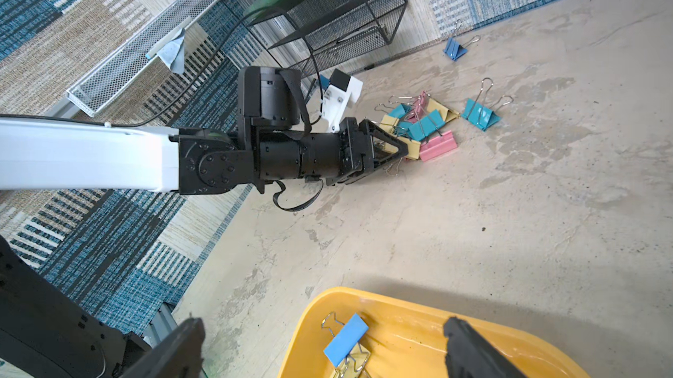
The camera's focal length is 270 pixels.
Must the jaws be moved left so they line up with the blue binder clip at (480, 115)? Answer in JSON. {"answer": false}
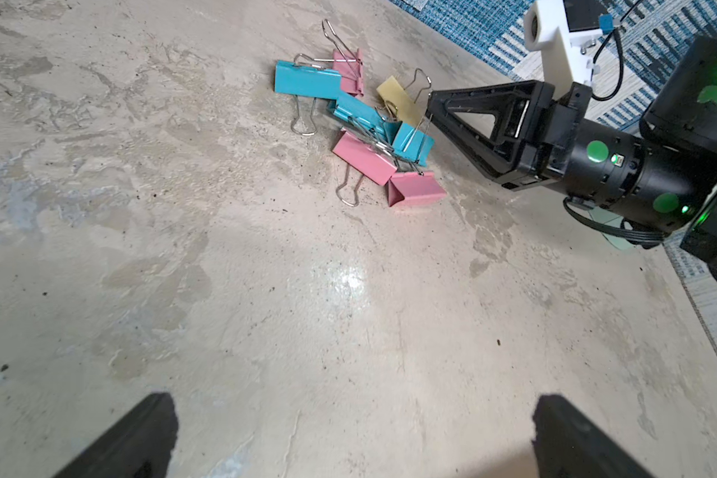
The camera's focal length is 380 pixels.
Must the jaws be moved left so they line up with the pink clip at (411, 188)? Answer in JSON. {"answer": false}
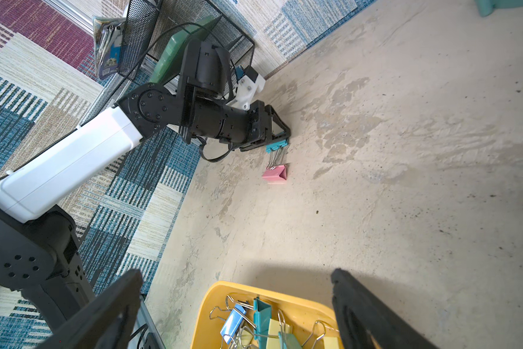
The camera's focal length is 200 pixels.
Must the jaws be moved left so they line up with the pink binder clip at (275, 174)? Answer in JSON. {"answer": false}
